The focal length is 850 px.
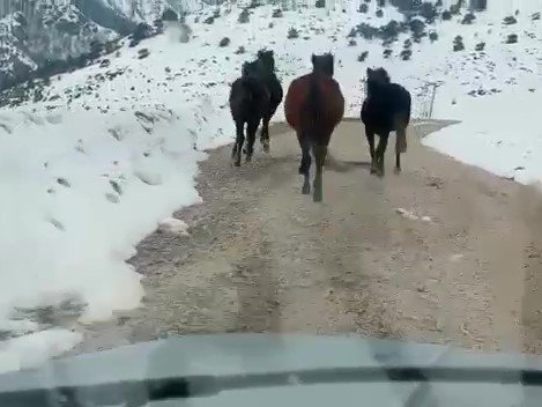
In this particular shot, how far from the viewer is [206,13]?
15.9 meters

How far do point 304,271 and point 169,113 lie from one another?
10.6 metres

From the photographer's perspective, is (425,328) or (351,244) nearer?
(425,328)

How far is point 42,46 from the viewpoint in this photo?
10.0 metres

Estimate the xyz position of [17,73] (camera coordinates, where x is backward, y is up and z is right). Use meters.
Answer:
(-10.20, 1.56, -3.03)

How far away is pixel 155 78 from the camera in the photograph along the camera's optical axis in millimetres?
21262

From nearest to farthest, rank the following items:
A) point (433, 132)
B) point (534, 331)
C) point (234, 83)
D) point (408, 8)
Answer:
1. point (534, 331)
2. point (234, 83)
3. point (433, 132)
4. point (408, 8)

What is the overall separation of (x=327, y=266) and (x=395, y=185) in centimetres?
406

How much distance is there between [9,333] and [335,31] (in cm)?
2438

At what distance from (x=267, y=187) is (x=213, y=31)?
35.8ft

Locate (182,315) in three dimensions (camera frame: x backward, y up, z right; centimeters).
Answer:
(-561, -73, -58)

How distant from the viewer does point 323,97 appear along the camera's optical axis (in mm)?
9876

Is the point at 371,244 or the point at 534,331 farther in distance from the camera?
the point at 371,244

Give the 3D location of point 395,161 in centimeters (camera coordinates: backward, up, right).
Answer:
(-1275, 63, 186)

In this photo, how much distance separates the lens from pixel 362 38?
28.9 m

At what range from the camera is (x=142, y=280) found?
6.51 meters

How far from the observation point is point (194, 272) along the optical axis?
6.74 metres

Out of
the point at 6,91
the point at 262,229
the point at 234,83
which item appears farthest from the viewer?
the point at 234,83

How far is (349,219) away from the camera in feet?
28.3

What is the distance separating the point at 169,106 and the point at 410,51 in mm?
14795

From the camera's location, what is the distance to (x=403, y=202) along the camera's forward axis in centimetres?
957

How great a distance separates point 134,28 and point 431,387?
9980 millimetres
